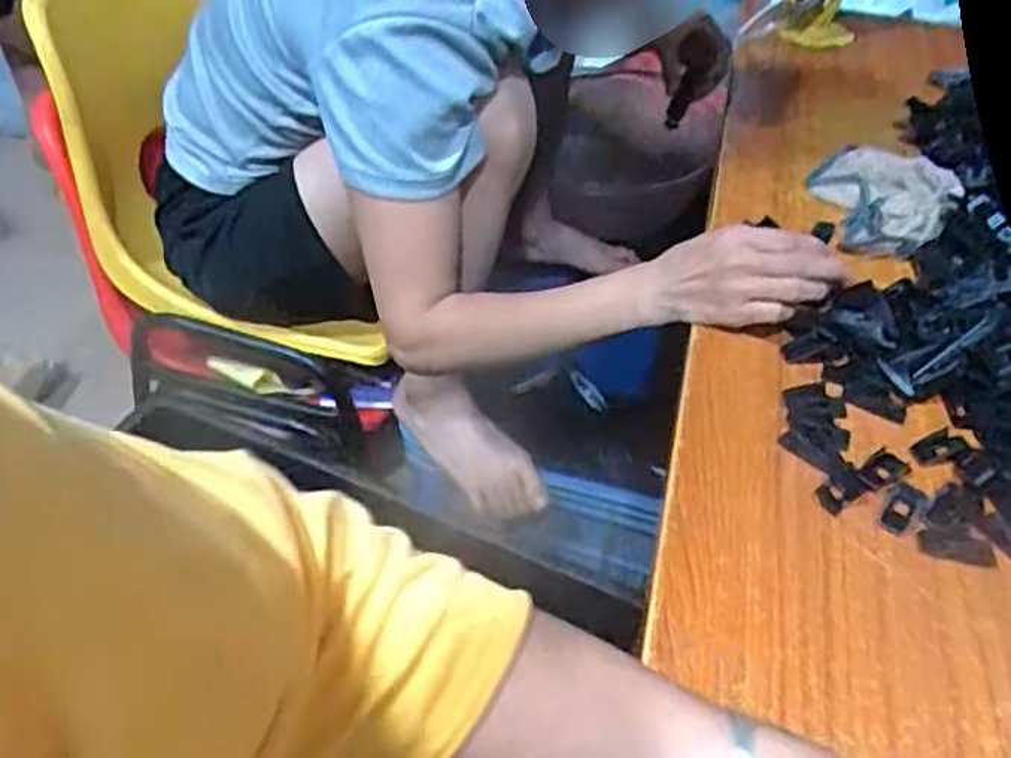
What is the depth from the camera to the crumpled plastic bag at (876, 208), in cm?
74.3
